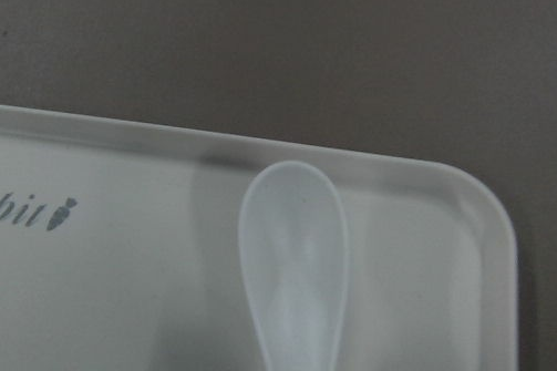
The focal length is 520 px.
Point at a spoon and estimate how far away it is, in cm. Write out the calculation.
Position in the image: (294, 247)
Endpoints: (247, 292), (347, 292)
Span in pixels = 347 - 247 = 100 px
Physical span ≈ 4.0 cm
Distance = focal length * physical span / span in pixels = 520 * 4.0 / 100 = 20.8 cm
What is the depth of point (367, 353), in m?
0.202
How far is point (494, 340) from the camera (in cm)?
20.0
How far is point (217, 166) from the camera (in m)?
0.242
